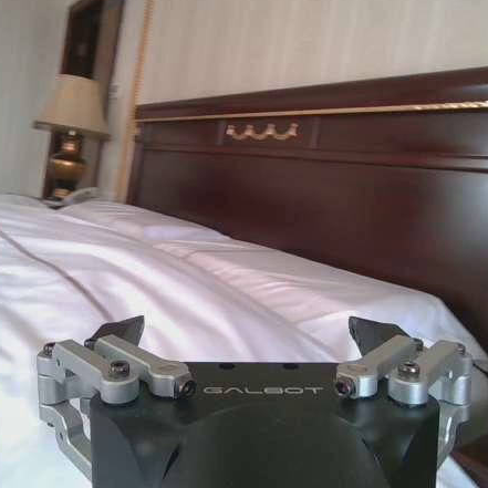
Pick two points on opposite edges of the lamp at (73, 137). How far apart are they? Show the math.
Physical size ~ 55.4 cm
Edge pixels: (58, 76), (83, 172)
Size in the image = sqrt((83 - 58)**2 + (172 - 76)**2) = 99 px
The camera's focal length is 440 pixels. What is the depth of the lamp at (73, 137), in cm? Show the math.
Depth = focal length * physical size / size in the image = 440 * 55.4 / 99 = 246.2 cm
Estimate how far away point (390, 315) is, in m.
0.73
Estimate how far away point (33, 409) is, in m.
0.32
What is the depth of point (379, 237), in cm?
110.7
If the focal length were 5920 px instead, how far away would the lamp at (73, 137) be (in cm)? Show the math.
Depth = focal length * physical size / size in the image = 5920 * 55.4 / 99 = 3312.8 cm
